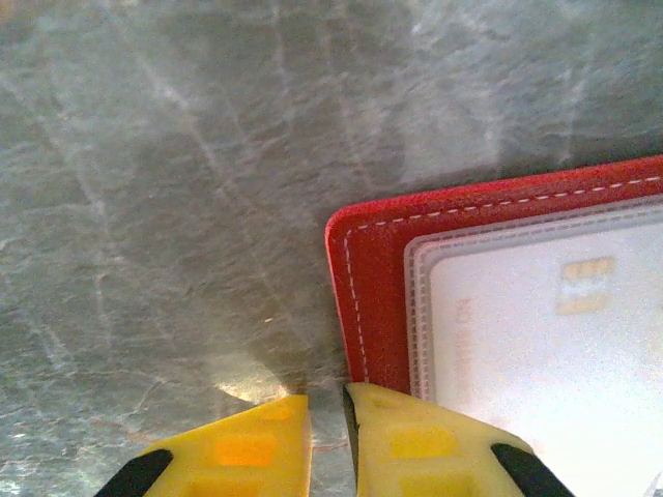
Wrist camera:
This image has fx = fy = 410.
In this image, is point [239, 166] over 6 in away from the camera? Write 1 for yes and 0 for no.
0
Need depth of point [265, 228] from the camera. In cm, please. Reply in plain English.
The distance between the lens and point [265, 228] is 7.1 cm.
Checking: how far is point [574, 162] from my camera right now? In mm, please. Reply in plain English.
The distance between the lens and point [574, 162] is 70 mm.
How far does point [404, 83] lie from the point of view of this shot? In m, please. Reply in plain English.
The distance between the lens and point [404, 83] is 0.061 m.
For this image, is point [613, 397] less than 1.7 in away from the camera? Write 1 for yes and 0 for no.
0
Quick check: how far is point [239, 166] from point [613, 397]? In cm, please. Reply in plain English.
From point [239, 166] to point [613, 397] it is 10.0 cm.
